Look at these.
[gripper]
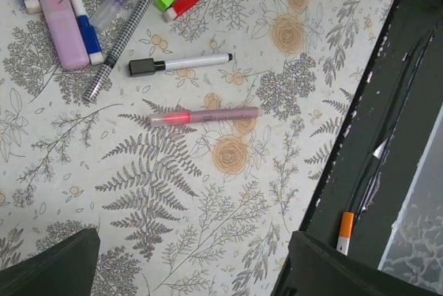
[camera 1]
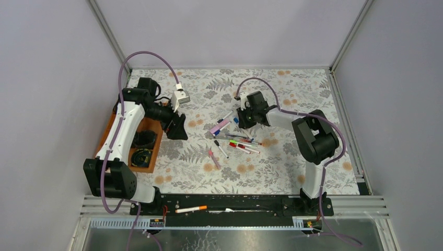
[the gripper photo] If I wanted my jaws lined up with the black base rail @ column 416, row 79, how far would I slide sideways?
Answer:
27.3 cm right
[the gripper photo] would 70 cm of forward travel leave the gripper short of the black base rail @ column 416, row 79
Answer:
no
